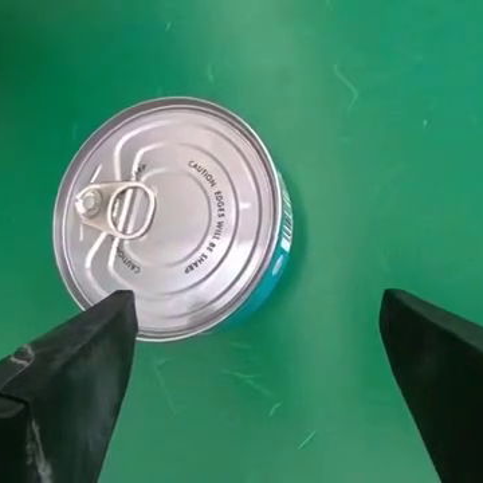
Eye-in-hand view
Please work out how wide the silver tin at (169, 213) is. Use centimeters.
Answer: I'd put it at 8.9 centimeters.
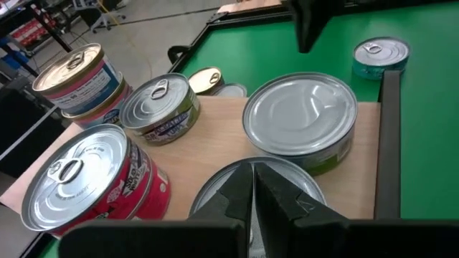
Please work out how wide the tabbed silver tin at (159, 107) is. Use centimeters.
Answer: I'd put it at 7.6 centimeters.
